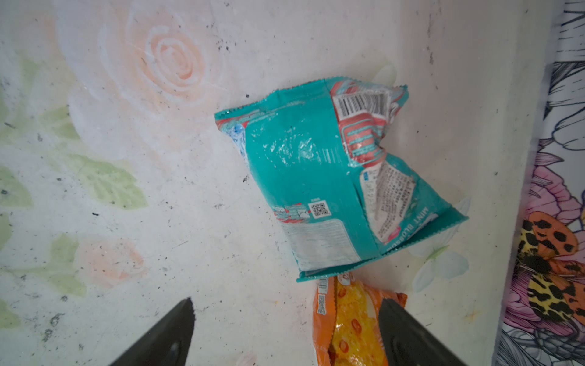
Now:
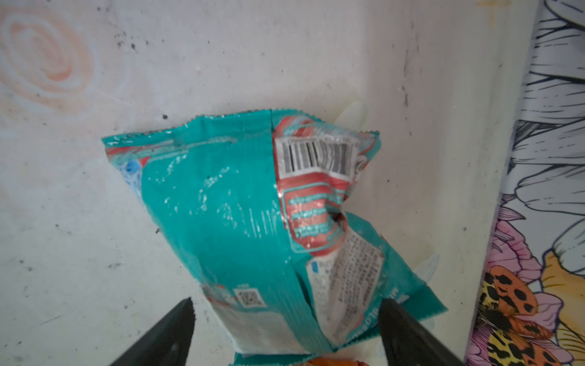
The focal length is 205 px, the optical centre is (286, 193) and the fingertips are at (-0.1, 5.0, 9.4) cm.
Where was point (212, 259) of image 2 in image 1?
[294, 183]
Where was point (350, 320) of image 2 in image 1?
[390, 224]
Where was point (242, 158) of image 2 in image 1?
[312, 111]
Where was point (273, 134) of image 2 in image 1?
[330, 94]
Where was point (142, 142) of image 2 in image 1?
[237, 114]
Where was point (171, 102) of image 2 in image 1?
[251, 84]
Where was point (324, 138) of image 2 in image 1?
[367, 91]
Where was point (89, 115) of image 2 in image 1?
[202, 100]
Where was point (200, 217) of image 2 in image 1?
[287, 153]
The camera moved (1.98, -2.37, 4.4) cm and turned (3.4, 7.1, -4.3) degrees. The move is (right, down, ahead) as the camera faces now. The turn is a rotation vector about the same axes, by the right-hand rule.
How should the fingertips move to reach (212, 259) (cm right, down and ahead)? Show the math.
Same point in image 1: (294, 183)
Lens distortion: small, but non-square pixels can throw off triangulation
Depth ≈ 8.1 cm
Right of the camera ≈ -2.9 cm
Down from the camera ≈ 2.4 cm
Offset = (right, down, depth) - fingertips = (-2.9, 2.4, 8.1) - (-0.1, 5.0, 9.4) = (-2.8, -2.6, -1.3) cm
Between the fingers? no
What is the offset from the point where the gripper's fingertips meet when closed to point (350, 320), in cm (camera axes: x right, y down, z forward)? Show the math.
Same point in image 1: (390, 224)
Lens distortion: small
Without the rotation = (390, 224) rotated by (-3.4, -7.1, 4.3) degrees = (358, 241)
Parallax in y = 241 - 320 = -79 px
Pixels from centre = 241 - 193 = 48 px
Depth = (focal length × move down - pixels from centre × move ahead) / parallax = (205 × (-2.37) - 48 × 4.4) / (-79) = (-485.85 - 211.2) / (-79) = -697.05 / (-79) = 8.8 cm
Right of the camera ≈ 2.7 cm
Down from the camera ≈ 5.1 cm
Offset = (right, down, depth) - fingertips = (2.7, 5.1, 8.8) - (-0.1, 5.0, 9.4) = (2.8, 0.1, -0.6) cm
Between the fingers? maybe
